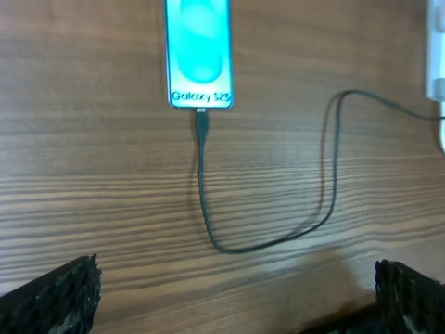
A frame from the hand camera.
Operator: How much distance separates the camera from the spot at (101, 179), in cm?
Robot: Depth: 29.7 centimeters.
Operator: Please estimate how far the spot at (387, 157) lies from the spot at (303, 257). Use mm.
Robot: About 204 millimeters, straight-line.
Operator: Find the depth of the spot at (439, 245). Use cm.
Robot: Roughly 50.3 centimeters.
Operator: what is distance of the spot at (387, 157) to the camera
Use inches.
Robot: The depth is 17.4 inches.
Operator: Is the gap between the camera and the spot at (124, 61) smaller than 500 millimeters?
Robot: Yes
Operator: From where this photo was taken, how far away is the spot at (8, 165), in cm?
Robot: I'd estimate 27.0 centimeters.
